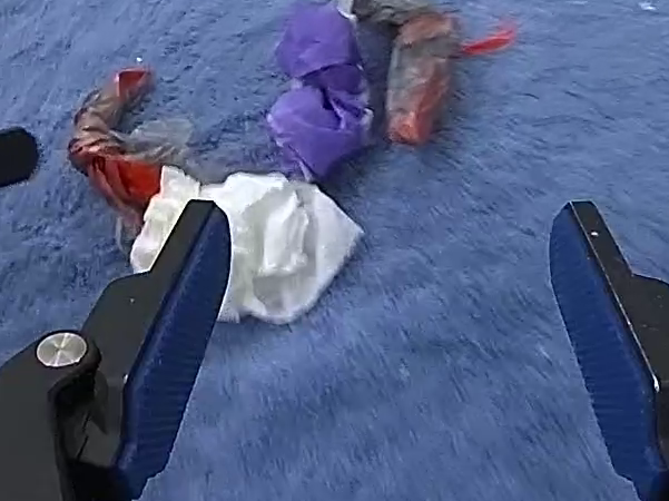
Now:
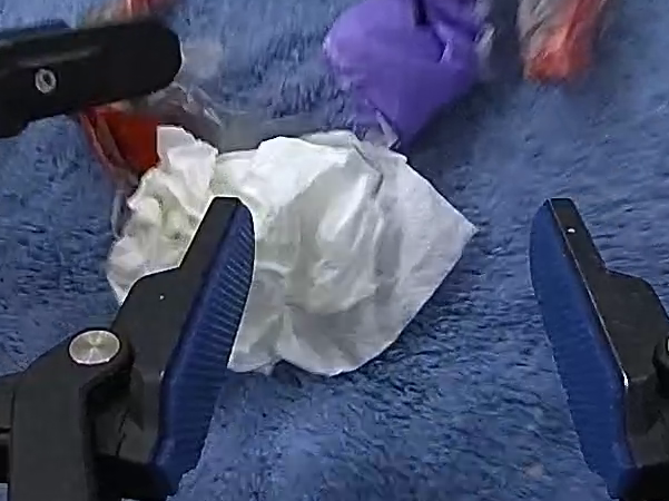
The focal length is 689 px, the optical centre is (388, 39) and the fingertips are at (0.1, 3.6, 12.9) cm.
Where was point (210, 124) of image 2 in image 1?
[191, 169]
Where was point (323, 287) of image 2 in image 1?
[270, 261]
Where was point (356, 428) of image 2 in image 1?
[292, 357]
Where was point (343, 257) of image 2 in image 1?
[282, 242]
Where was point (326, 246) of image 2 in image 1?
[271, 234]
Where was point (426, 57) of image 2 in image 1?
[330, 127]
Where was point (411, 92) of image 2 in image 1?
[320, 150]
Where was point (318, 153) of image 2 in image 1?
[264, 182]
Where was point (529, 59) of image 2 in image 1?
[392, 129]
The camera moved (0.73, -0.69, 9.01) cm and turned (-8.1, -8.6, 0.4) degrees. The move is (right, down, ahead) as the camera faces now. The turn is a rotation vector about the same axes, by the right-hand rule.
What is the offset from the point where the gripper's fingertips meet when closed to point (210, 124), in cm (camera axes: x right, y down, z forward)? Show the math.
Same point in image 1: (191, 169)
Lens distortion: too large to triangulate
Depth ≈ 16.7 cm
Right of the camera = (x − centre x) × depth / focal length = (210 − 388) × 16.7 / 689 = -4.3 cm
Down from the camera = (y − centre y) × depth / focal length = (124 − 39) × 16.7 / 689 = 2.1 cm
Offset = (right, down, depth) − fingertips = (-4.3, 2.1, 16.7) − (0.1, 3.6, 12.9) = (-4.4, -1.5, 3.8) cm
Between the fingers? no
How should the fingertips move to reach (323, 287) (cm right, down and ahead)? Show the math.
Same point in image 1: (270, 261)
Lens distortion: small
With the camera's turn undone = (270, 261) rotated by (8.1, 8.6, -0.4) degrees = (378, 156)
Parallax in y = 156 − 287 = -131 px
Pixels from centre = 156 − 39 = 117 px
Depth = (focal length × move down − pixels from centre × move ahead) / parallax = (689 × (-0.69) − 117 × 9.01) / (-131) = (-475.41 − 1054.17) / (-131) = -1529.58 / (-131) = 11.7 cm
Right of the camera ≈ -1.2 cm
Down from the camera ≈ 4.4 cm
Offset = (right, down, depth) − fingertips = (-1.2, 4.4, 11.7) − (0.1, 3.6, 12.9) = (-1.3, 0.8, -1.2) cm
Between the fingers? yes
